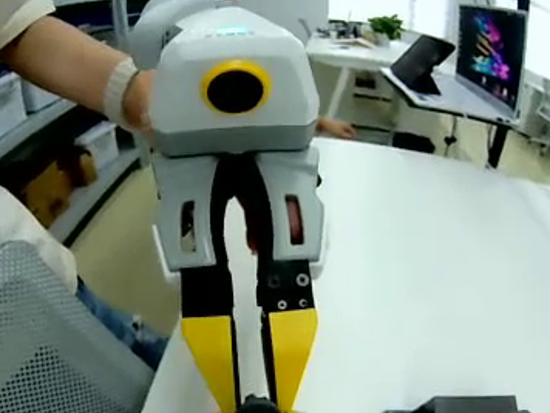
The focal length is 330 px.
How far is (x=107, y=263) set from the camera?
133.6 centimetres

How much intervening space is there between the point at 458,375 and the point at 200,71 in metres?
0.304

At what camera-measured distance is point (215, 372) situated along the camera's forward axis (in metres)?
0.117

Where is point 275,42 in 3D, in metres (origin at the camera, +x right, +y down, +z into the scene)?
(0.001, -0.064, 0.117)

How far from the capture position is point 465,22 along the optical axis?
698mm

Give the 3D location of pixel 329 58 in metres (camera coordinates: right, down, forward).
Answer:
(0.341, -0.909, 1.837)

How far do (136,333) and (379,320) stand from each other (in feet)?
0.872

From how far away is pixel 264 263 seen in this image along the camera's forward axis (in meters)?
0.143

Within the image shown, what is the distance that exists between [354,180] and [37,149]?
1.569 metres

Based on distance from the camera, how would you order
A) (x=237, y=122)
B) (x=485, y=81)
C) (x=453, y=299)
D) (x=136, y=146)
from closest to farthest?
(x=237, y=122)
(x=453, y=299)
(x=485, y=81)
(x=136, y=146)

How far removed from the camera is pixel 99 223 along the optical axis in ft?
5.189

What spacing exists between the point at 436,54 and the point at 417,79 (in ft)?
0.270

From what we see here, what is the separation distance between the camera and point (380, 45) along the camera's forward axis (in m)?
2.644

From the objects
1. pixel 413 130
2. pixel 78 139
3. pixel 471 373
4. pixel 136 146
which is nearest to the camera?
pixel 471 373

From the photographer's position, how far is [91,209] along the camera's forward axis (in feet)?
5.280

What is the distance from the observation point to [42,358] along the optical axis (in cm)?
16.9

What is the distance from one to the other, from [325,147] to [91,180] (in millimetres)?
1538

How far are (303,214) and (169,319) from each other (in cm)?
111.8

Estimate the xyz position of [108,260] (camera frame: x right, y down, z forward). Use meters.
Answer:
(-0.763, 0.232, 1.357)

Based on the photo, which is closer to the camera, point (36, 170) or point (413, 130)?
point (36, 170)

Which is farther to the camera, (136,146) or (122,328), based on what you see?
(136,146)

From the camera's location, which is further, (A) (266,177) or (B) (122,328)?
(B) (122,328)

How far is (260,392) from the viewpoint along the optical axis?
8.93 inches
